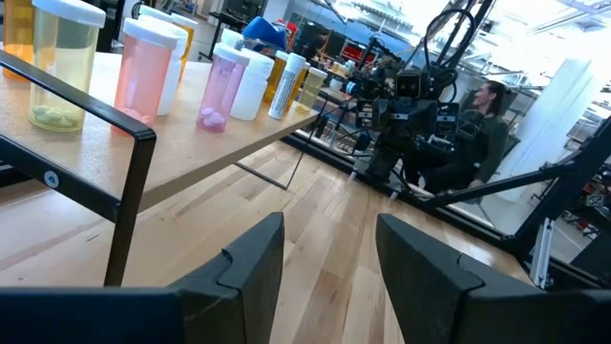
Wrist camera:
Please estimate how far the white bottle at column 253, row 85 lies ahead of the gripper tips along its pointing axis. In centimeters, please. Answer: About 20.4 centimeters.
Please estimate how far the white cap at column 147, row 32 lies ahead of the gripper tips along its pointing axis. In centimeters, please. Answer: About 7.1 centimeters.
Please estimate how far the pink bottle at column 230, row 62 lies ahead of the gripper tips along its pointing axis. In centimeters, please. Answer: About 13.2 centimeters.
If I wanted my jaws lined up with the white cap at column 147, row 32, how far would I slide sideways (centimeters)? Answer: 9.0 centimeters to the left or so.
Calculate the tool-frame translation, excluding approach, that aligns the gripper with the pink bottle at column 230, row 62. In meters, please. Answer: In gripper coordinates, pointing the fingers straight at the pink bottle at column 230, row 62 calls for a shift of 0.064 meters to the left and 0.055 meters up.
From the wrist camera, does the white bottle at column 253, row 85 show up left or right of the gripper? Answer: I'd say left.
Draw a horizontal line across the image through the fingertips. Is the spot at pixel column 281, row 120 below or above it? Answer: In the image, the spot at pixel column 281, row 120 is above the fingertips.
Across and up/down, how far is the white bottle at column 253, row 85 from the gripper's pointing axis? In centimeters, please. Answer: Shift 6.1 centimeters to the left and 3.5 centimeters up.
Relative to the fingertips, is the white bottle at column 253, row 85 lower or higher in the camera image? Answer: The white bottle at column 253, row 85 is higher in the camera image.
